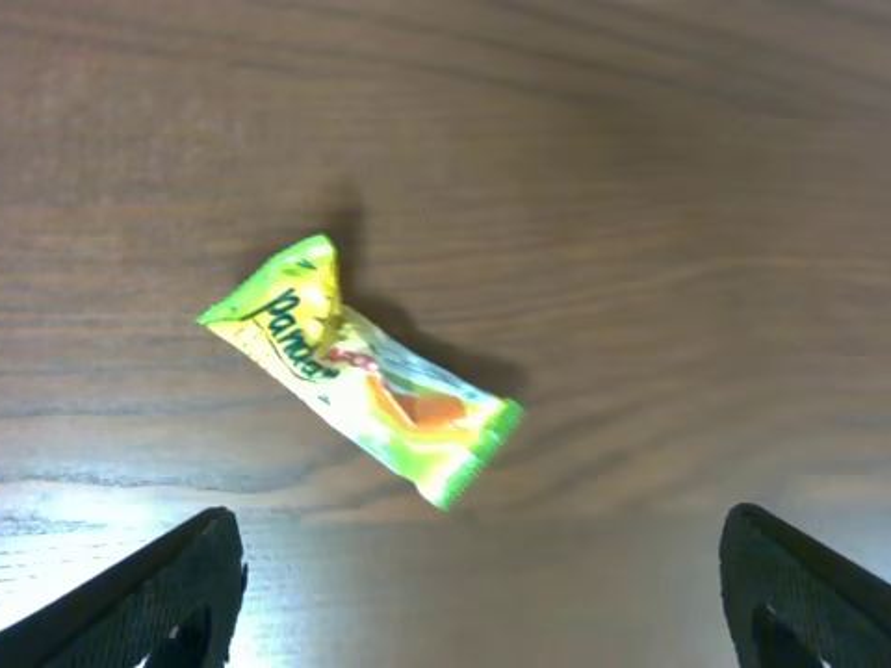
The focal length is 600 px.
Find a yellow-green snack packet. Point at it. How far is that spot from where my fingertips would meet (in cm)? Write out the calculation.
Where the fingertips would meet: pixel (472, 552), depth ~ 9.5 cm
Yellow-green snack packet: pixel (431, 425), depth ~ 24.4 cm
Forward = object depth - fingertip depth = 24.4 - 9.5 = 14.9 cm
Right of the fingertips ~ -1.7 cm
Down from the fingertips ~ 0.3 cm
Straight-line distance = sqrt(forward**2 + right**2 + down**2) = sqrt(14.9**2 + (-1.7)**2 + 0.3**2) = 15.0 cm
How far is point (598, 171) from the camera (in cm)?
27.4
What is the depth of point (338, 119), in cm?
25.3
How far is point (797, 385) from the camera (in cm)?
29.7
